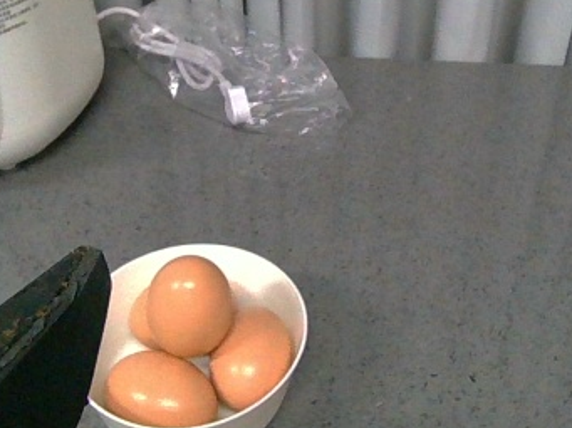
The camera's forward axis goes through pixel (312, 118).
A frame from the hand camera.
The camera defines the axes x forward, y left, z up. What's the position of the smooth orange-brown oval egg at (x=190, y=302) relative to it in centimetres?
(31.7, 5.8, -8.7)
